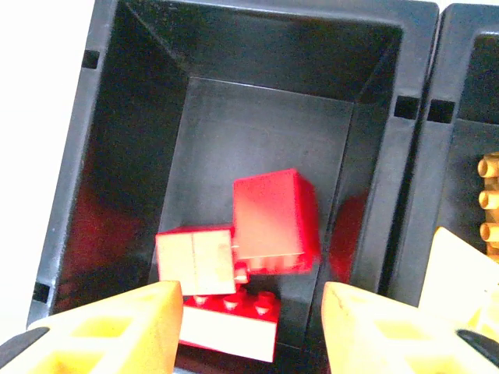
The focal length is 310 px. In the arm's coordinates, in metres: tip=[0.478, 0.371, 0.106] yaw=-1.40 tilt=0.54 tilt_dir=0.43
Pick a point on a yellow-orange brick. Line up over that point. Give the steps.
Yellow-orange brick: pixel (489, 195)
Going straight down, the gripper lands at: (265, 268)
Error right in the picture ≈ 0.106 m
Error up in the picture ≈ 0.033 m
Picture right, in the arm's axes = (cos(yaw), sin(yaw)) = (cos(-1.40), sin(-1.40)) = (0.170, -0.985)
Picture up, in the arm's axes = (-sin(yaw), cos(yaw)) = (0.985, 0.170)
Move = error right × picture right + error up × picture up = 0.106 × (0.170, -0.985) + 0.033 × (0.985, 0.170) = (0.051, -0.099) m
Target = tip + move = (0.478, 0.371) + (0.051, -0.099) = (0.529, 0.272) m
Length of the move = √(0.051² + (-0.099)²) = 0.111 m
Lined up before moving (within 0.02 m)? 0.111 ≥ 0.02, so no
